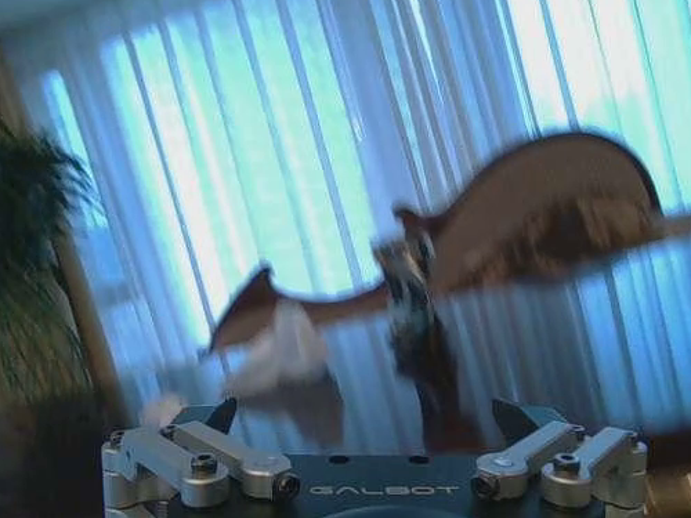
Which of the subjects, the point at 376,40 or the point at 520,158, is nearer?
the point at 520,158

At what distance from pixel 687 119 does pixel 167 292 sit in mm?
2472

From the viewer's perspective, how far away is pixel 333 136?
2515 millimetres

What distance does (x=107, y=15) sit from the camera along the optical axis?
8.678ft

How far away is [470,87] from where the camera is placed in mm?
2426

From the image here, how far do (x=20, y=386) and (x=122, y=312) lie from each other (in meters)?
0.794

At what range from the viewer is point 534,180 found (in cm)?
175.2

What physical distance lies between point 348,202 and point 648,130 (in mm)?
1313

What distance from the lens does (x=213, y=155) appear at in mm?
2611

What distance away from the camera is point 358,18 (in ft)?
8.096

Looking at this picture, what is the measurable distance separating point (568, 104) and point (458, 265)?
1.139m

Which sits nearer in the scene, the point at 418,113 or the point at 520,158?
the point at 520,158

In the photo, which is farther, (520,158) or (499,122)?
(499,122)

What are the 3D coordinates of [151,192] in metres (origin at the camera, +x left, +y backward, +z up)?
(0.960, -2.679, 0.328)

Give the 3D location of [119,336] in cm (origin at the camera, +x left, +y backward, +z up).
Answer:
(117.5, -277.9, -40.3)

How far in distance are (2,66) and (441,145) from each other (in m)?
2.146

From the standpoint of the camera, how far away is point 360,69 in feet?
8.138

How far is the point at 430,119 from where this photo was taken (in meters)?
2.452

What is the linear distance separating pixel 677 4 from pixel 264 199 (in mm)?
1930

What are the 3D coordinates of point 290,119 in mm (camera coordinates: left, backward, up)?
(253, -2540, 648)

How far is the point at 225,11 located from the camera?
8.360 feet
